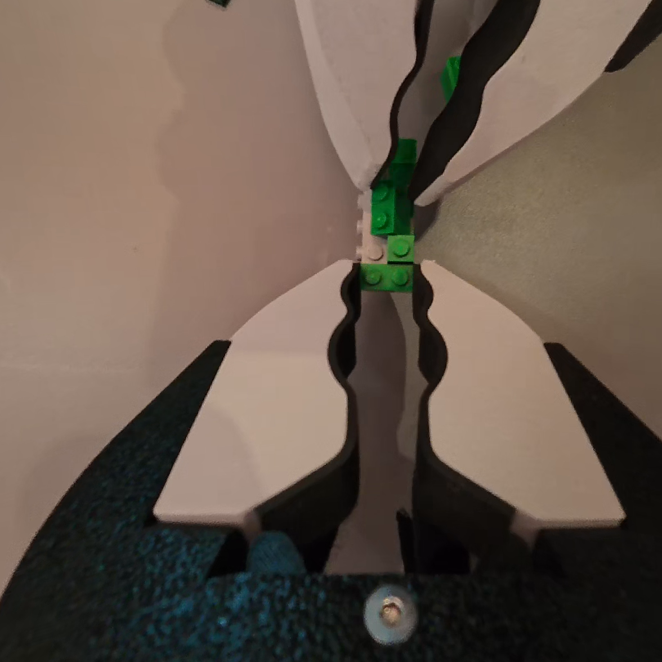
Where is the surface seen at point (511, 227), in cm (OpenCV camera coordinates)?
(7.1, -4.0, 16.5)

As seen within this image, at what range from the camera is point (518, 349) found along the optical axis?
0.090 meters

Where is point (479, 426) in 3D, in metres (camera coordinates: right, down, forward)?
(0.026, 0.016, 0.075)

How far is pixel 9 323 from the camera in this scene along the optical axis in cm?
16.7

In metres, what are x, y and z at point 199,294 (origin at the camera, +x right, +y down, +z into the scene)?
(-0.045, -0.014, 0.167)

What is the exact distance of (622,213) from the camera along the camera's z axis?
0.165 meters

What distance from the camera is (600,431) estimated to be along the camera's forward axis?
0.072 meters

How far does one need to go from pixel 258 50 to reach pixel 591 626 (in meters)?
0.191

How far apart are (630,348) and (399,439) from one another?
3.79 inches

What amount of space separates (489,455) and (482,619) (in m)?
0.025

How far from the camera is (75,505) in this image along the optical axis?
0.233 feet

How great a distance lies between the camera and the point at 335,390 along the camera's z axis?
85mm

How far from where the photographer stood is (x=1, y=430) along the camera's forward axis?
0.166 m

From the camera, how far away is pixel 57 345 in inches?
6.56

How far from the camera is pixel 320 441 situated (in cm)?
7.6
